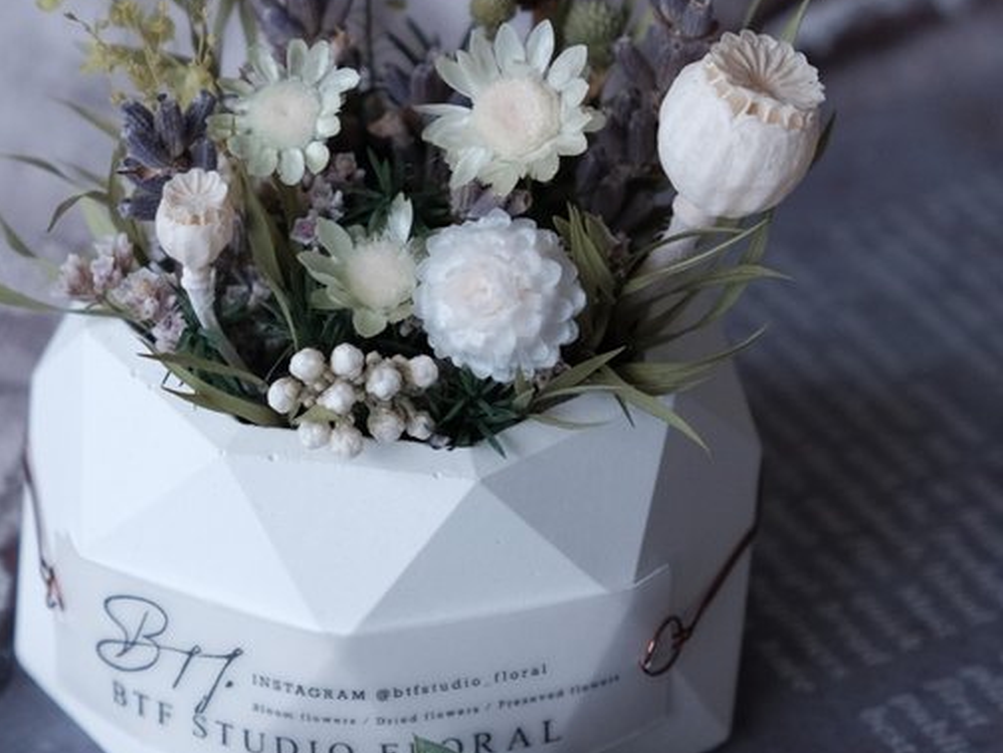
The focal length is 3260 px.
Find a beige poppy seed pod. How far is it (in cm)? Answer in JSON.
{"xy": [739, 128], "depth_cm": 41.1}
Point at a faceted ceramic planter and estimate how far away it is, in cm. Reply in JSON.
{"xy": [377, 596], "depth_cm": 44.5}
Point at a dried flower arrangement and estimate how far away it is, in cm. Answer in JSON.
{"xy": [412, 158], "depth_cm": 46.3}
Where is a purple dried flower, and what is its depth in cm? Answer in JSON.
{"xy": [641, 94], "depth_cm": 44.2}
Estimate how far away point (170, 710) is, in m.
0.475
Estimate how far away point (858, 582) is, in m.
0.532
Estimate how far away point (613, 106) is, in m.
0.446
